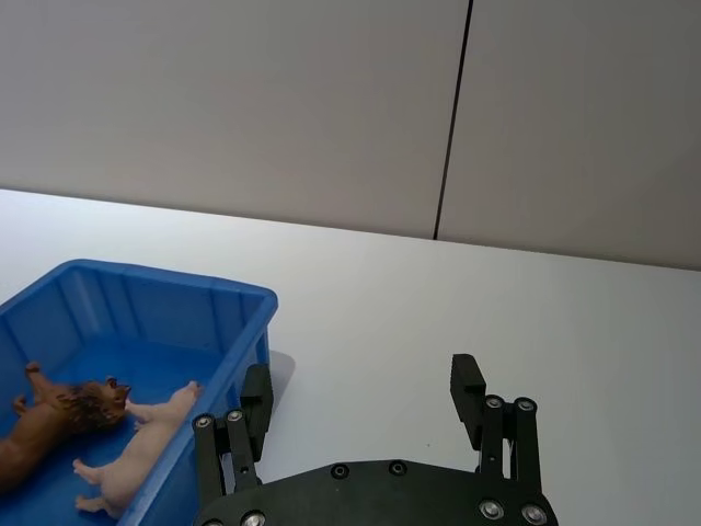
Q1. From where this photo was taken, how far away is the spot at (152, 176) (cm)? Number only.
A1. 57.3

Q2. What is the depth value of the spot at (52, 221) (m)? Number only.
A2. 0.543

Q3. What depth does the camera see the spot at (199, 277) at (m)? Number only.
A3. 0.328

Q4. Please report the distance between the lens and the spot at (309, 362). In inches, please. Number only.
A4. 14.1

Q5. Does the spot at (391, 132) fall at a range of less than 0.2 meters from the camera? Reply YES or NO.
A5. NO

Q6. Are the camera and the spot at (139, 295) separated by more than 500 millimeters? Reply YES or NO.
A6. NO

